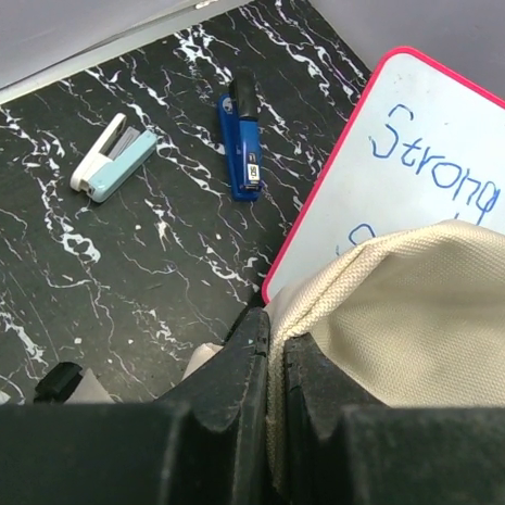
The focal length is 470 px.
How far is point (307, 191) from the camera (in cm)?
62.5
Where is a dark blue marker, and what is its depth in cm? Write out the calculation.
Pixel: (242, 135)
Edges: (235, 78), (245, 200)
Size in pixels = √((245 − 235)² + (200 − 78)²) = 122 px
True size ≈ 14.9 cm
Depth = focal length × true size ÷ size in pixels = 470 × 14.9 ÷ 122 = 57.4 cm
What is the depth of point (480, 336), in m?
0.151
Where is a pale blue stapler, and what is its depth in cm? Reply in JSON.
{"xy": [113, 165], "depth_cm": 49.9}
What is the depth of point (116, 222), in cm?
50.8
